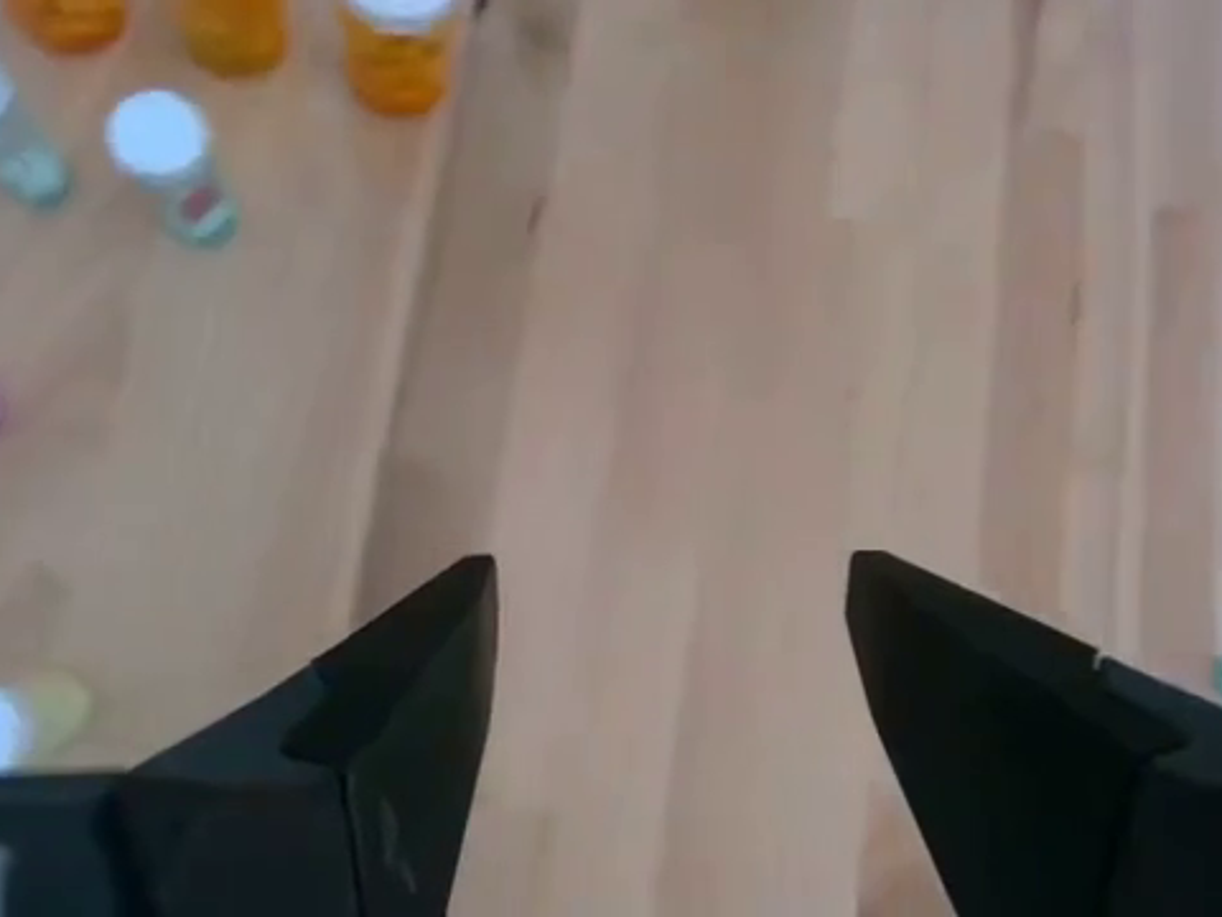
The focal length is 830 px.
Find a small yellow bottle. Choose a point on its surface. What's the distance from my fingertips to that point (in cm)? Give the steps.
Where the fingertips would meet: at (675, 592), depth ≈ 10.9 cm
Small yellow bottle: at (421, 47), depth ≈ 28.3 cm
Ahead = object depth - fingertip depth = 28.3 - 10.9 = 17.4 cm
Right of the fingertips ≈ -7.1 cm
Down from the fingertips ≈ -15.8 cm
Distance = √(ahead² + right² + down²) = √(17.4² + (-7.1)² + (-15.8)²) = 24.6 cm
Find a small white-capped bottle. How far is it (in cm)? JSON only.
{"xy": [161, 138], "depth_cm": 24.2}
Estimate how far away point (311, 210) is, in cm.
31.1
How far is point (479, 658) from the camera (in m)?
0.100
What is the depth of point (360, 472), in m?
0.299
